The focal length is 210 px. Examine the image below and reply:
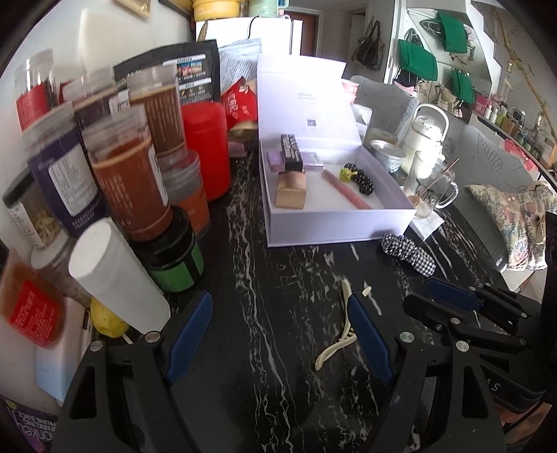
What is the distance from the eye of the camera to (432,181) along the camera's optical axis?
0.911 ft

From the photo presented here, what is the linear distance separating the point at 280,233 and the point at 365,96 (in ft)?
2.873

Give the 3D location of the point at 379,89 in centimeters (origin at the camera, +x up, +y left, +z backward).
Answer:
(63.2, -44.2, -68.7)

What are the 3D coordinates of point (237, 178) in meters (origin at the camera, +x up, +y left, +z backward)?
(0.108, 0.075, -0.390)

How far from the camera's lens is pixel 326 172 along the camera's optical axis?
395mm

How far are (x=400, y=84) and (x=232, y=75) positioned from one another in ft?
5.808

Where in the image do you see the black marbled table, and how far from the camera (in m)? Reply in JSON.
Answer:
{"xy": [264, 278], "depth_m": 0.252}

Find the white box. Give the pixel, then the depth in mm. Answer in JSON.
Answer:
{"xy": [331, 227], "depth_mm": 271}

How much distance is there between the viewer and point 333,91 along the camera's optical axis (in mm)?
427

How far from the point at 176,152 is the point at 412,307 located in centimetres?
27.4

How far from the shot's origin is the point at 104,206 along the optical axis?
0.149 m

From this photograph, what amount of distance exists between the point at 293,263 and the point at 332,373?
0.468ft

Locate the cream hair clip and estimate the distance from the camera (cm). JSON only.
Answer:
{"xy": [332, 350], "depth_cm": 17.9}

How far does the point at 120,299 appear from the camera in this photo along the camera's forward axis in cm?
13.1

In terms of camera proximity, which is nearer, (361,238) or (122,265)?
(122,265)

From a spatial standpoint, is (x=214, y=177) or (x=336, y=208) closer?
(x=214, y=177)

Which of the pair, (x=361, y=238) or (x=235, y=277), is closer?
(x=235, y=277)

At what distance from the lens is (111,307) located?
0.128 meters

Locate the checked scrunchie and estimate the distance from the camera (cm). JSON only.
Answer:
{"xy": [407, 252], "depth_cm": 25.9}

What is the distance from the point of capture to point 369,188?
1.172ft

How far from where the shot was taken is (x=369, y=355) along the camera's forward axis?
0.076 m
